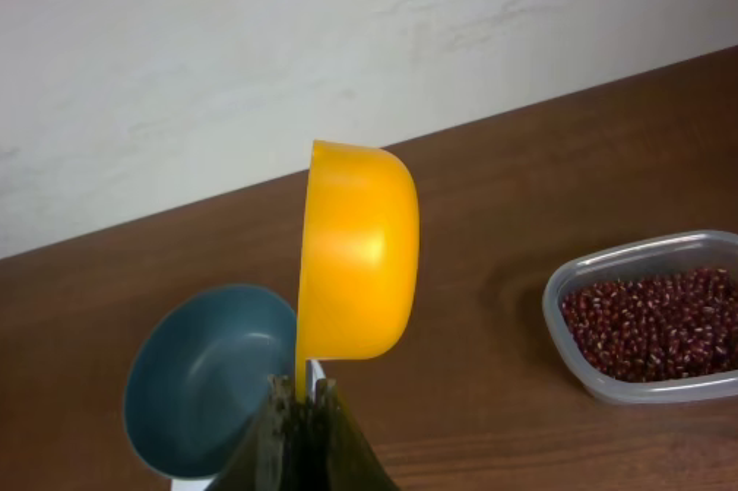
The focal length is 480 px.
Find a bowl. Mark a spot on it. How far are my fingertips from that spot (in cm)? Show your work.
Where the fingertips would meet: pixel (309, 401), depth ≈ 9.5 cm
Bowl: pixel (221, 344), depth ≈ 47.3 cm
Forward = object depth - fingertip depth = 47.3 - 9.5 = 37.8 cm
Right of the fingertips ≈ -8.8 cm
Down from the fingertips ≈ 8.2 cm
Distance = sqrt(forward^2 + right^2 + down^2) = sqrt(37.8^2 + (-8.8)^2 + 8.2^2) = 39.7 cm
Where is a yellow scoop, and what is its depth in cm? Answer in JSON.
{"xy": [370, 266], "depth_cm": 9.8}
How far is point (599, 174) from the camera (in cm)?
52.4
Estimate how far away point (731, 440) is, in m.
0.34
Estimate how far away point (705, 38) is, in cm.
57.0
